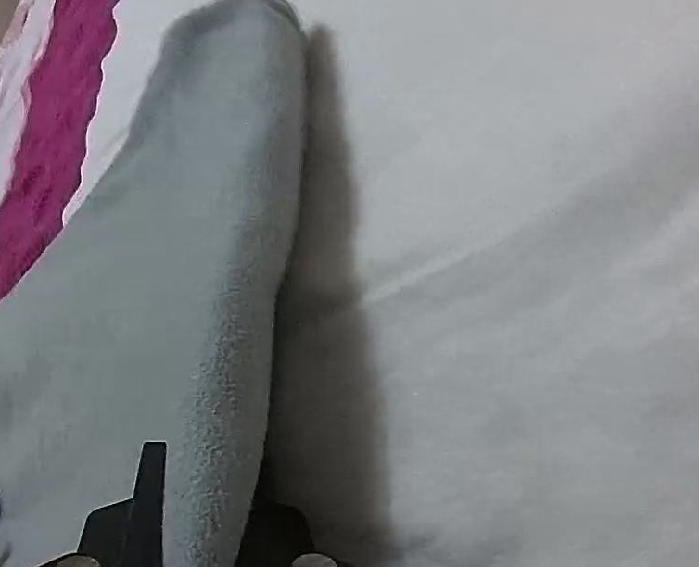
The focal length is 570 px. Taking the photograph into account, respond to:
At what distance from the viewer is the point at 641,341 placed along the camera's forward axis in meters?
0.058

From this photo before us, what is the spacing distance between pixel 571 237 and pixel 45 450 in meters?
0.151

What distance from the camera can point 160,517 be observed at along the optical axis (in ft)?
0.264

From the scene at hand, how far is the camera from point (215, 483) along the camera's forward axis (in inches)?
3.14

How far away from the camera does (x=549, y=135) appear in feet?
0.243

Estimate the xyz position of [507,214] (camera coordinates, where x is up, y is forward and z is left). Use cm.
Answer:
(0.9, 7.6, -2.2)

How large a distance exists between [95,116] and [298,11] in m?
0.148

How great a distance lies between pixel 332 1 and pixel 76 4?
16.37 inches

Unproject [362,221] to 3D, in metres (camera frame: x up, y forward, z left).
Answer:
(0.010, 0.096, -0.002)

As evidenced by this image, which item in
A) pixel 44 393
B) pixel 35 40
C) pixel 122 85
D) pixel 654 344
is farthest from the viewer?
pixel 35 40

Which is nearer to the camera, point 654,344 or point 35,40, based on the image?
point 654,344

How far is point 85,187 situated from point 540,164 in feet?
0.646

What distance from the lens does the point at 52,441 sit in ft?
0.474

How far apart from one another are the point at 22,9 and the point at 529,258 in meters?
1.167

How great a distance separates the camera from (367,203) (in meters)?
0.097

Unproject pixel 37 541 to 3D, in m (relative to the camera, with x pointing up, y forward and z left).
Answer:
(-0.079, 0.139, 0.090)

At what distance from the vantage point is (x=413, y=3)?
0.339 ft

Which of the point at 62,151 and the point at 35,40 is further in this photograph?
the point at 35,40

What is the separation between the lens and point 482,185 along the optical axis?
0.264 feet

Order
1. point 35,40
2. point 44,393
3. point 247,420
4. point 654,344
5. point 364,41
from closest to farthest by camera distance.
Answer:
point 654,344, point 247,420, point 364,41, point 44,393, point 35,40

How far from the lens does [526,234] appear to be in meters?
0.072

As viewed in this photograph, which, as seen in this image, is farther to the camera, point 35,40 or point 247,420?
point 35,40

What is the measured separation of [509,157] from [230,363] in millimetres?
53
